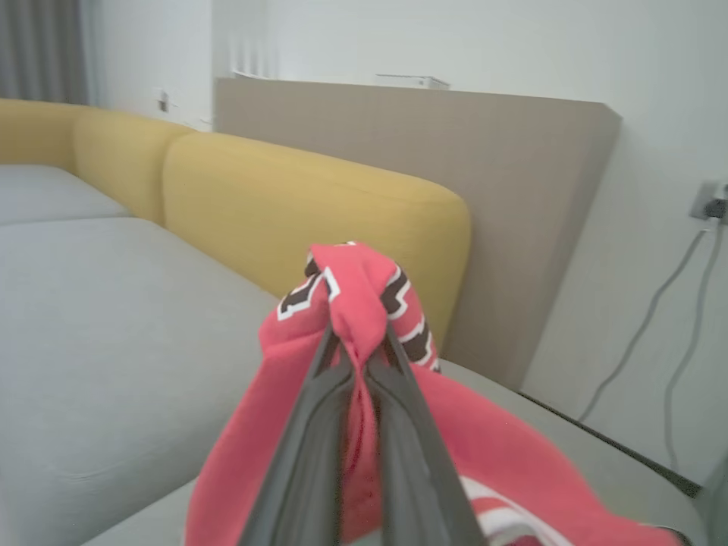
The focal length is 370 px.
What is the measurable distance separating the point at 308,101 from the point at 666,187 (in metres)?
1.054

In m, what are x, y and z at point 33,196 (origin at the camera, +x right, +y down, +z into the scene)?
(-1.286, -0.302, 1.395)

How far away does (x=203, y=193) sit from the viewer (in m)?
1.210

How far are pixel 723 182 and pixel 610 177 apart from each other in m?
0.222

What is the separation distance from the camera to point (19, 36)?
2.384 m

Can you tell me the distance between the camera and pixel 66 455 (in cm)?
45.0

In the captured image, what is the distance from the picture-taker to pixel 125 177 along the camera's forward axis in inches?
63.57

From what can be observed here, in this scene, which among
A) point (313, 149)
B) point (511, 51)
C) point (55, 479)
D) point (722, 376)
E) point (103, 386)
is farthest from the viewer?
point (313, 149)

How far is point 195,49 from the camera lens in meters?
1.658

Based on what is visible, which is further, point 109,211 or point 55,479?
point 109,211

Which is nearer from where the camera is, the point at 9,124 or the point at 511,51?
the point at 511,51

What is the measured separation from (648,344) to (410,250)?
696 mm

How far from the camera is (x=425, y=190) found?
82.4cm

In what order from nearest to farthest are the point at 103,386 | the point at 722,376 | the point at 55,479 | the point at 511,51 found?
the point at 55,479
the point at 103,386
the point at 722,376
the point at 511,51

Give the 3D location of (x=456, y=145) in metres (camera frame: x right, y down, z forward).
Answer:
(0.233, -0.318, 0.948)

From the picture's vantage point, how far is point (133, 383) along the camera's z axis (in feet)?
1.836

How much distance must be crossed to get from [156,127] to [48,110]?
42.13 inches

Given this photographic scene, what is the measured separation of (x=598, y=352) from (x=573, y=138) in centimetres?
58.1

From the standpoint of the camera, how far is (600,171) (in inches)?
35.32

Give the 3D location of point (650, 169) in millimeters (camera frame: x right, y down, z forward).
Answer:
(683, -247, 888)

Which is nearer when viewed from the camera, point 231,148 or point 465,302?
point 465,302

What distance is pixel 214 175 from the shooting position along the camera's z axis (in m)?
1.162

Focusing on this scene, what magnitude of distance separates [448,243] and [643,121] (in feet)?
1.815
